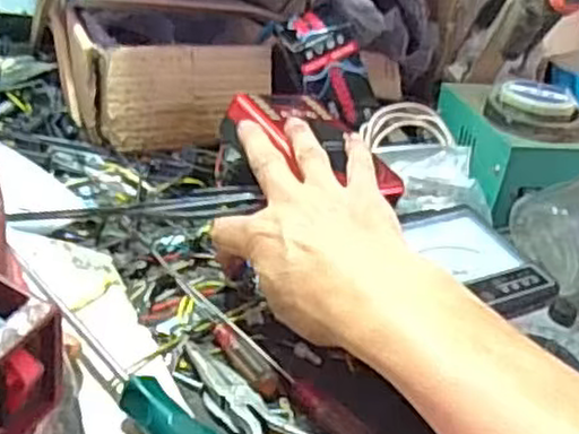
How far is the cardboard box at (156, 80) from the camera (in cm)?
68.7
